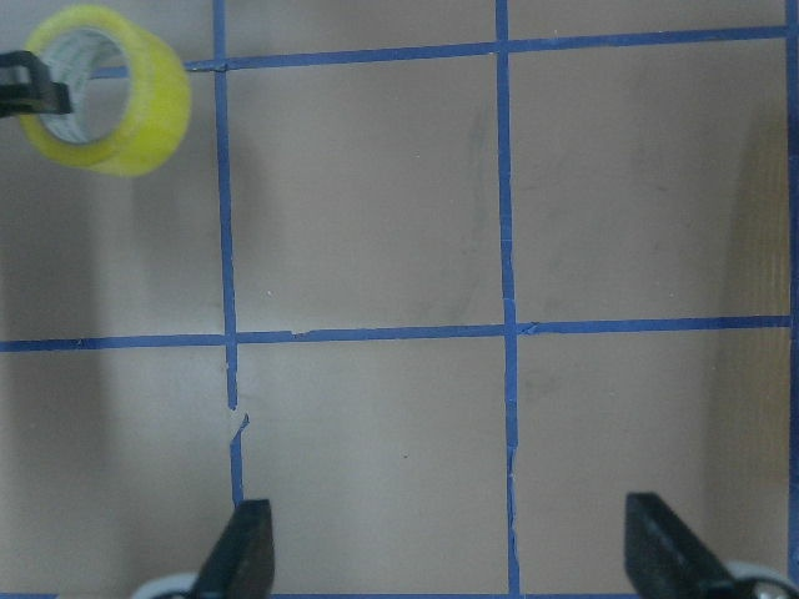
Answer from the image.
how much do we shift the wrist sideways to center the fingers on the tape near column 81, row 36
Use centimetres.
left: 24.2
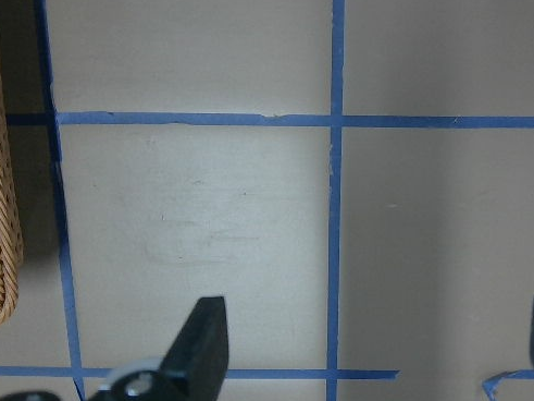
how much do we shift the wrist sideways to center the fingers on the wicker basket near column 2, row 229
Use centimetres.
left: 27.0
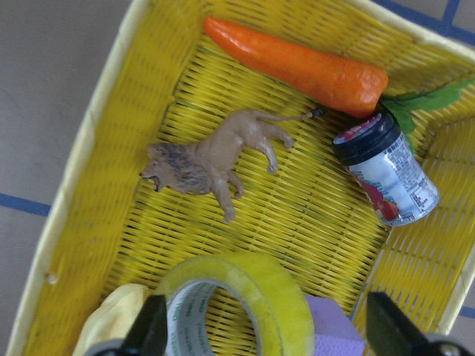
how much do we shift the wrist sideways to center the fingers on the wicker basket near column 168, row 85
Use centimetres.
left: 6.5
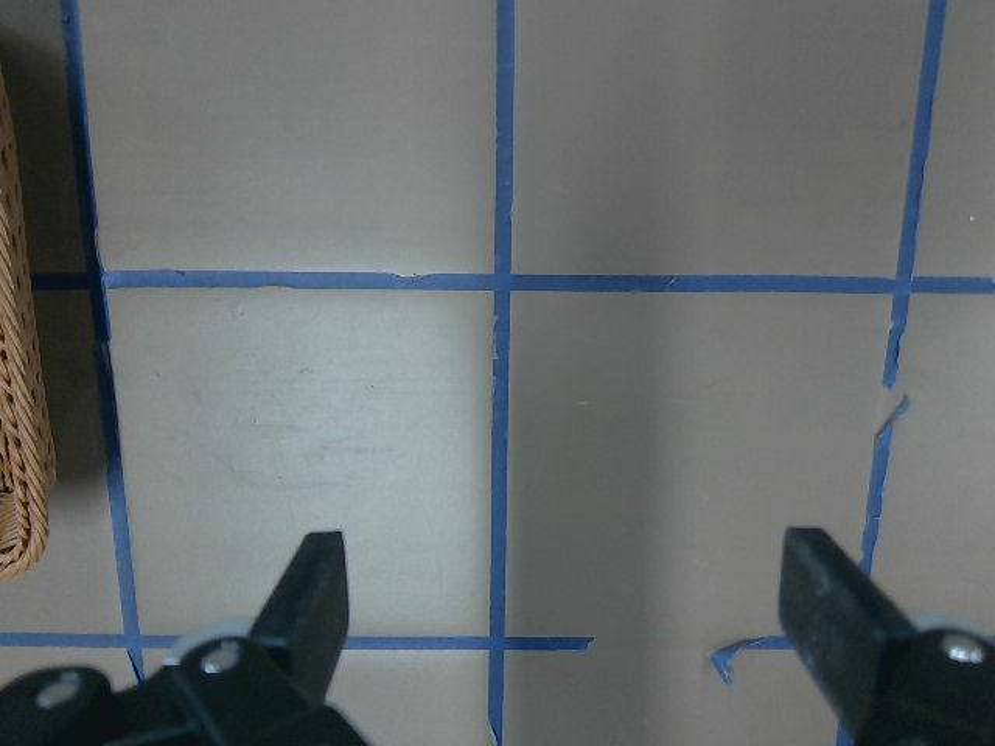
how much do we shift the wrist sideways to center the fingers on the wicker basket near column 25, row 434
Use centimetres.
left: 27.0
